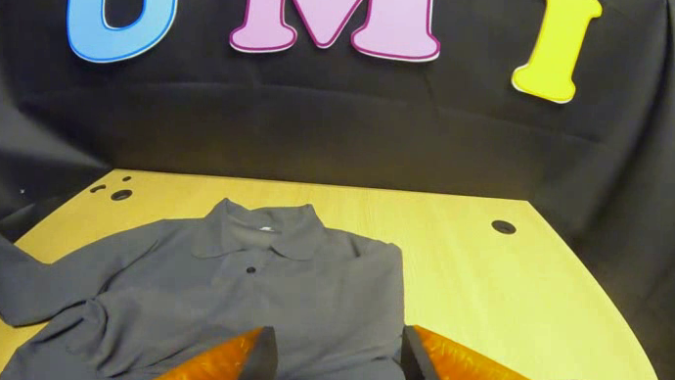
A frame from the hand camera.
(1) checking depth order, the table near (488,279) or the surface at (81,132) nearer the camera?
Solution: Looks like the table near (488,279).
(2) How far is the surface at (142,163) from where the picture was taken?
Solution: 66.5 centimeters, roughly.
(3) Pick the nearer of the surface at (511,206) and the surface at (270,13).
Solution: The surface at (270,13).
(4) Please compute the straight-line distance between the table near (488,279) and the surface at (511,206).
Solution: 30.0 centimeters or so.
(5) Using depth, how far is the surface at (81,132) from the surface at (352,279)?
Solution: Best guess: 75.7 centimeters.
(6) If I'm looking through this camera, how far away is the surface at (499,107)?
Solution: Approximately 52.2 centimeters.
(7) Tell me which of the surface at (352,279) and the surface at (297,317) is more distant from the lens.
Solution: The surface at (352,279), I'd say.
